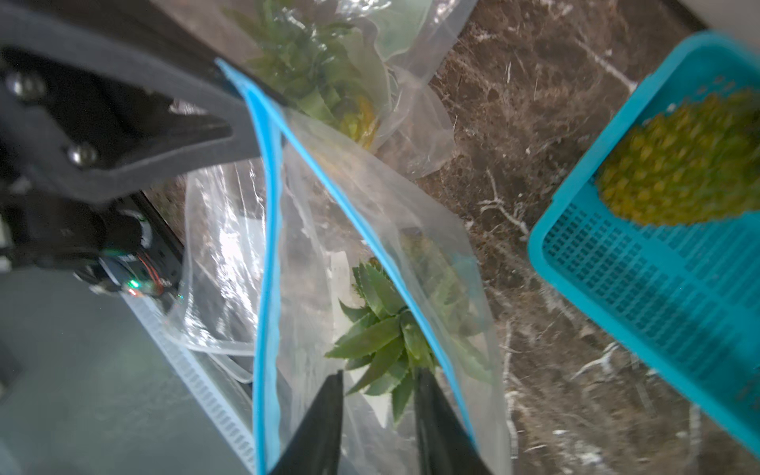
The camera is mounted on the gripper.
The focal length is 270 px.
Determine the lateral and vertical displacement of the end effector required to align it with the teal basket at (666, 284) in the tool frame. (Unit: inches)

14.4 inches right; 4.5 inches down

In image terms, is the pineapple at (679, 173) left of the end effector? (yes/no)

No

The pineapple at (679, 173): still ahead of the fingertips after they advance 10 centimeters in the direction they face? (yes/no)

Yes

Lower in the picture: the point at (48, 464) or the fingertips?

The point at (48, 464)

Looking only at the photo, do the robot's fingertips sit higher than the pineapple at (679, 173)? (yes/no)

No

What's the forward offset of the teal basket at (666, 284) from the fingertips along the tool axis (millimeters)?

218 millimeters

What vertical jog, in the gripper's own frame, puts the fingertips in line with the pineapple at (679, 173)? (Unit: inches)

1.1 inches up

